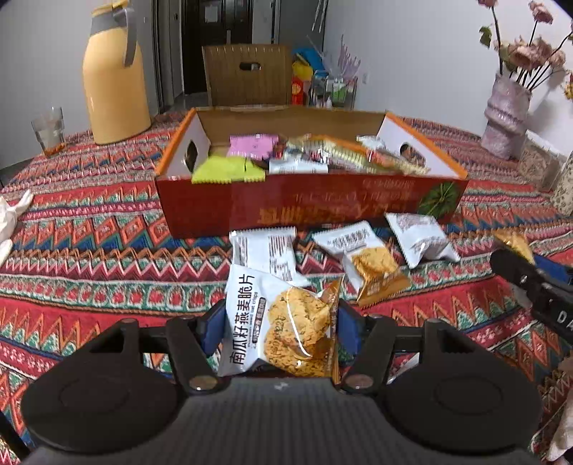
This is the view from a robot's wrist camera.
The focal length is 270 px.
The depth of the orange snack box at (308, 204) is 0.240 m.
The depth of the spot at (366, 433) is 0.041 m.
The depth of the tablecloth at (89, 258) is 0.223 m.
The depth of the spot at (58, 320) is 0.164 m.
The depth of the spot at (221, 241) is 0.251 m.
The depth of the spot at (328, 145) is 0.298 m.
